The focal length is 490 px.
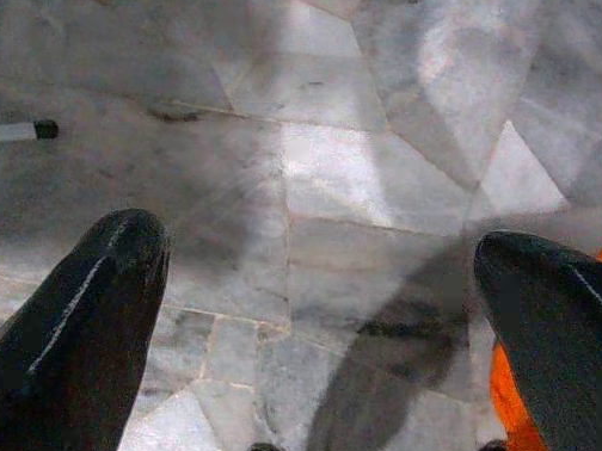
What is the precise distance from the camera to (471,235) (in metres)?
0.737

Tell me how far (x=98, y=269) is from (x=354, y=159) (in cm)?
69.6

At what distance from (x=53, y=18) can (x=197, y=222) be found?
0.430 meters

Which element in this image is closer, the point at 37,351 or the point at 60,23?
the point at 37,351

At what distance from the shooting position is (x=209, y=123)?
74.7 cm

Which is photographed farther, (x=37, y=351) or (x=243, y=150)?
(x=243, y=150)

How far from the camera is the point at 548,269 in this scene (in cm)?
7.7

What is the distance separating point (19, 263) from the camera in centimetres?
68.0

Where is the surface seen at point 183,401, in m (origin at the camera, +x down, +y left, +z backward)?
(0.239, 0.160, -0.654)

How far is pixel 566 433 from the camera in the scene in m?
0.075

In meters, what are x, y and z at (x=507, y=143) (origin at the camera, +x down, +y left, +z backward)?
(-0.131, -0.331, -0.773)

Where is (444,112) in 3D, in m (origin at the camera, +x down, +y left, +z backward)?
(-0.182, -0.232, -0.776)

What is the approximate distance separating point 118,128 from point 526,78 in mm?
666

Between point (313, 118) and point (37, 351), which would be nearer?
point (37, 351)

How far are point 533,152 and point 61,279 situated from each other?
0.824 meters

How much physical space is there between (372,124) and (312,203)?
0.163 meters

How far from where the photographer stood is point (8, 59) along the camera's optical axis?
2.516 ft

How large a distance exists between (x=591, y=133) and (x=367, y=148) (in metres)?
0.376

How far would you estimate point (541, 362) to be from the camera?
82 millimetres

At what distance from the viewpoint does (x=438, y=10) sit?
2.663 feet

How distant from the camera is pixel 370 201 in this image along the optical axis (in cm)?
73.7
